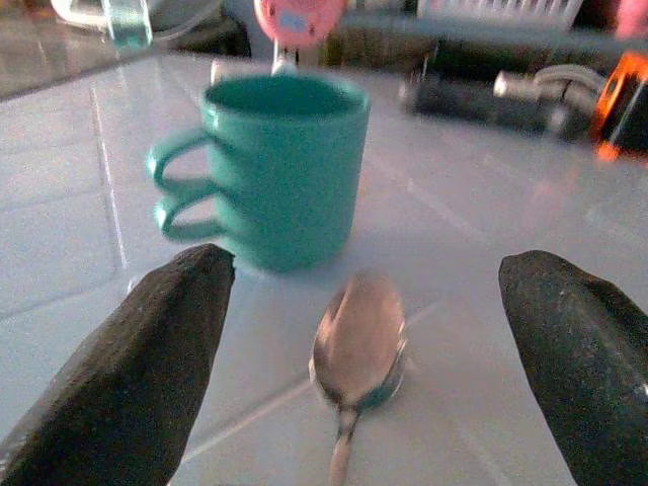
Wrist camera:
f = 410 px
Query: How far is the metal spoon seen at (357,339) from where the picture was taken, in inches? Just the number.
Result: 6.7
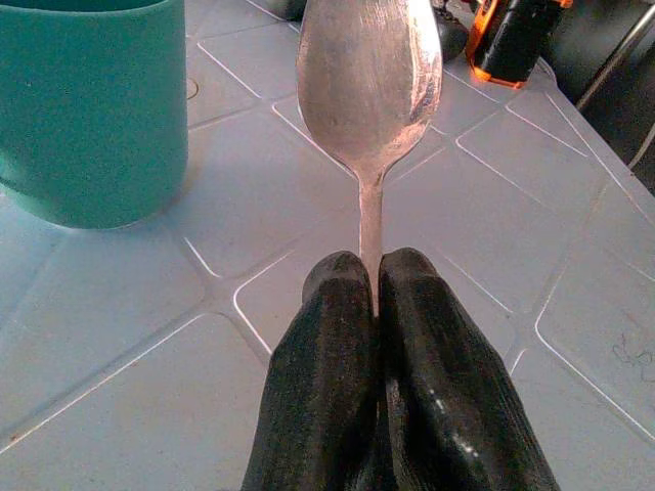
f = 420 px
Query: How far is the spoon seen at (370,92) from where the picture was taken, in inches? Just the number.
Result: 4.5
